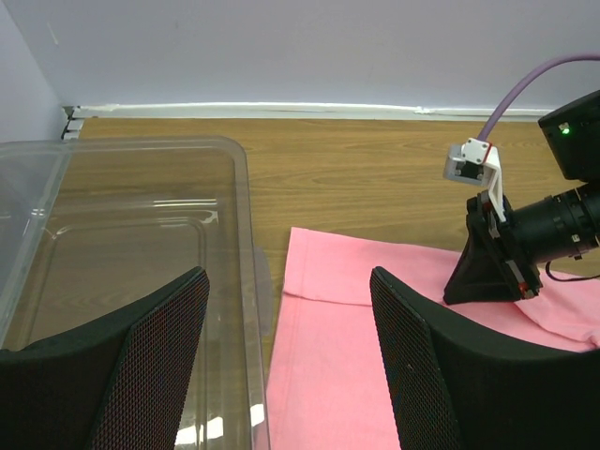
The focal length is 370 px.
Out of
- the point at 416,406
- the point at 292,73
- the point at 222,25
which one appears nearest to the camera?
the point at 416,406

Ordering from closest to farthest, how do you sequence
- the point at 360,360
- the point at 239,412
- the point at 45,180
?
the point at 239,412 → the point at 360,360 → the point at 45,180

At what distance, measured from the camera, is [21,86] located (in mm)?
510

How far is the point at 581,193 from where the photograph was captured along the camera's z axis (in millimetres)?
314

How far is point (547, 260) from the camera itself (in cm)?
33.9

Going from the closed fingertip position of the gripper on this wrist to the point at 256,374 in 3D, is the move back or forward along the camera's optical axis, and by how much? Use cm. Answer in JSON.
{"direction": "forward", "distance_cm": 16.8}

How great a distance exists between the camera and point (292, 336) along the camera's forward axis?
41.2 cm

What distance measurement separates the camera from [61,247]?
44.6 cm

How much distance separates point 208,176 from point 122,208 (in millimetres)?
121

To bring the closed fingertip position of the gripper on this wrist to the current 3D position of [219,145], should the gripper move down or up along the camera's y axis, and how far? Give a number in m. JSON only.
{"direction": "up", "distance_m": 0.119}

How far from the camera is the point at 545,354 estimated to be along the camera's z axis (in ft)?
0.204

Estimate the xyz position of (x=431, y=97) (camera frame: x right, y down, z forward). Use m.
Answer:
(0.236, -0.244, 0.668)

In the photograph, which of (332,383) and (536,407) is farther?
(332,383)

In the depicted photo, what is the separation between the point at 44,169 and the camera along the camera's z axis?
1.465 feet

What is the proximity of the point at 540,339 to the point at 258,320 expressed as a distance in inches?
13.41

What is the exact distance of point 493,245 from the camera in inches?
13.61

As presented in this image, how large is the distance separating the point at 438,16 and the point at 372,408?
553mm

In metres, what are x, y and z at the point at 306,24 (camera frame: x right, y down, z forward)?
(0.005, -0.306, 0.543)

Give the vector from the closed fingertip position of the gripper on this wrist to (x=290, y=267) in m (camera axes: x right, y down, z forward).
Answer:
(-0.010, 0.030, 0.308)

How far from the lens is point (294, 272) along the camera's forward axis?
1.493 feet

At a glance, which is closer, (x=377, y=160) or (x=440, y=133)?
(x=377, y=160)

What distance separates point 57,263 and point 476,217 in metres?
0.470

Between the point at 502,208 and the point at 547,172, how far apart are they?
35.3 centimetres

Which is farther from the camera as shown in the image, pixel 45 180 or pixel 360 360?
pixel 45 180

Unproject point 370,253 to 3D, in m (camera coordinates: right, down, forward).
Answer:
(0.089, 0.030, 0.479)

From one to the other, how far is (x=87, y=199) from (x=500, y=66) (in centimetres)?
68.9

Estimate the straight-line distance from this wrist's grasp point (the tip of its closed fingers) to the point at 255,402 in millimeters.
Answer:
203
